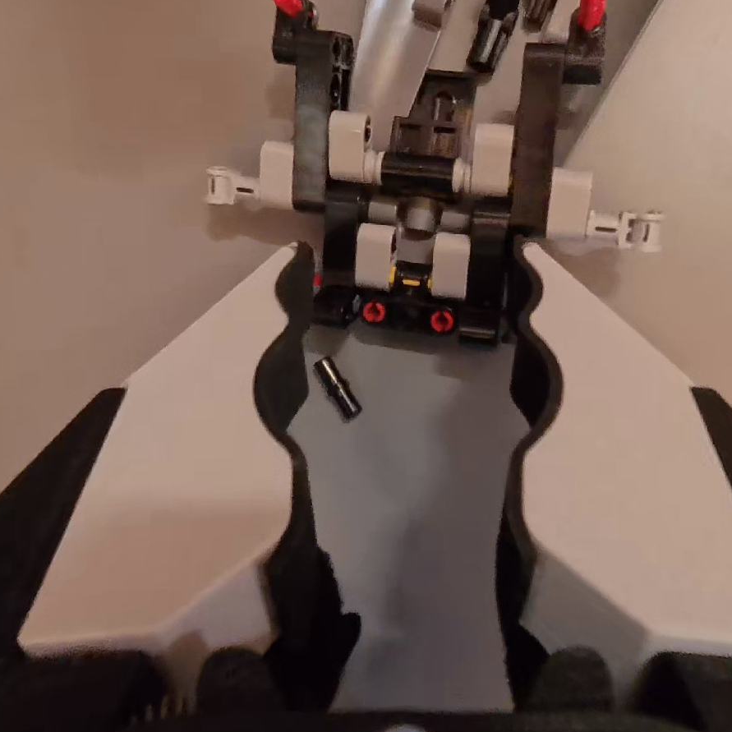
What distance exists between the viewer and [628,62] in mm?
146

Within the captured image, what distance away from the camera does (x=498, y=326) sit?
14.3 centimetres

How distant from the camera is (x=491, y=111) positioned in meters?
0.153

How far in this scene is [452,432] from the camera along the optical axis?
0.162 meters

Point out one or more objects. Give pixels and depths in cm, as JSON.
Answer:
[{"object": "small black pin", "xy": [338, 386], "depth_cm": 16.2}]

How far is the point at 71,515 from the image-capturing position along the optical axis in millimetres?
77

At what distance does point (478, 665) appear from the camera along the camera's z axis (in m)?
0.164

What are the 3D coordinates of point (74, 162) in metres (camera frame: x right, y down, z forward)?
(-0.078, -0.056, 0.180)

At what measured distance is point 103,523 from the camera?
0.250 feet

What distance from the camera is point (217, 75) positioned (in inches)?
6.69
